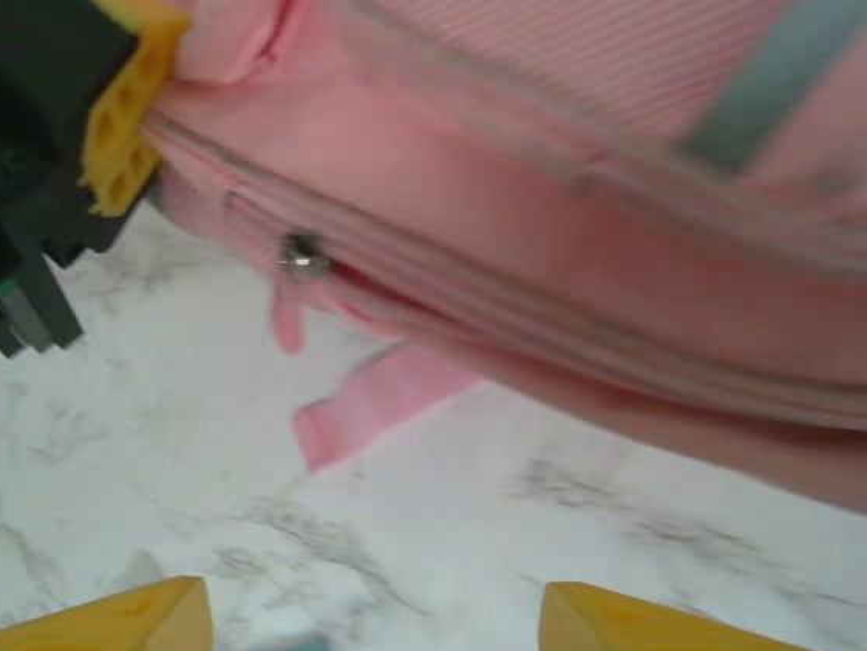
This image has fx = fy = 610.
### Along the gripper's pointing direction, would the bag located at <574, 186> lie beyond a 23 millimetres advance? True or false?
True

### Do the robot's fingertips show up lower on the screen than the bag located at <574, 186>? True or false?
True

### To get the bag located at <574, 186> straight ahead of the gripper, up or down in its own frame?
Up

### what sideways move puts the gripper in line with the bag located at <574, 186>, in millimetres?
Right: 33 millimetres

